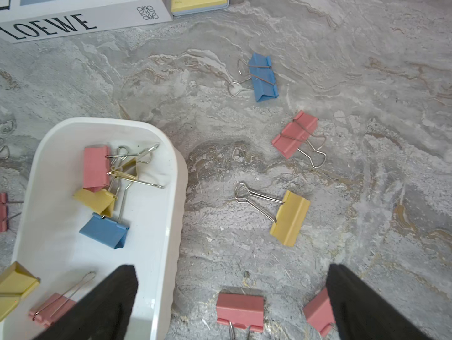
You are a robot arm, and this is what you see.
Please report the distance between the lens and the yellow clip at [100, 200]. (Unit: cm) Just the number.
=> 25.2
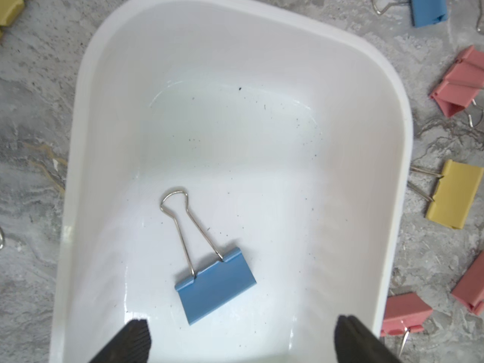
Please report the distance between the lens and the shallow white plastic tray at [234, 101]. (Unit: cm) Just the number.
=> 17.2
